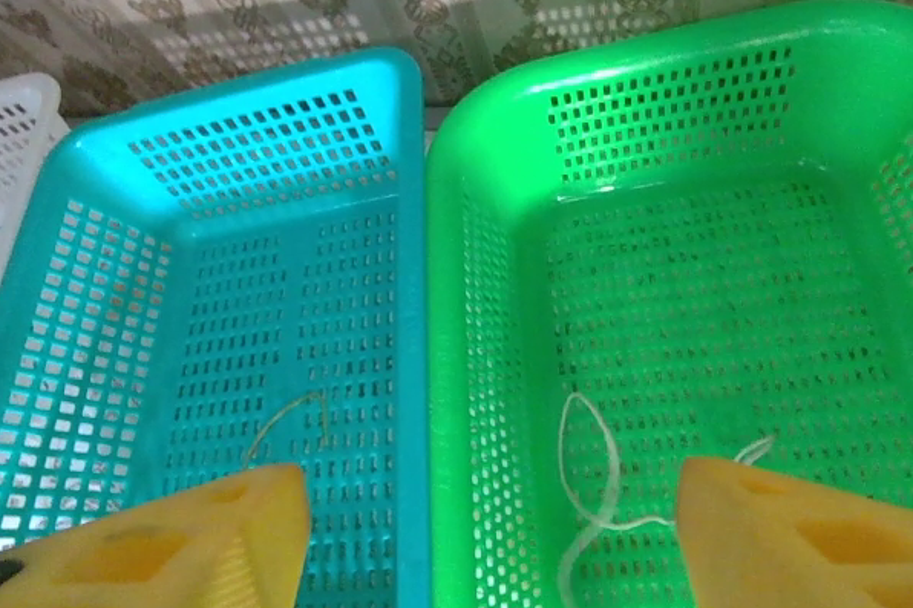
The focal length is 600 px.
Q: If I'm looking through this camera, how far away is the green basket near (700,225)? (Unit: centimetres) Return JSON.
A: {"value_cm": 36.2}
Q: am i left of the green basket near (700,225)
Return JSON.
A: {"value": true}
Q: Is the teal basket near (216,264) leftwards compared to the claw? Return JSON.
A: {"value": true}
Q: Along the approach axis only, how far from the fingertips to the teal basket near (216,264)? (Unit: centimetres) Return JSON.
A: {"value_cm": 33.7}
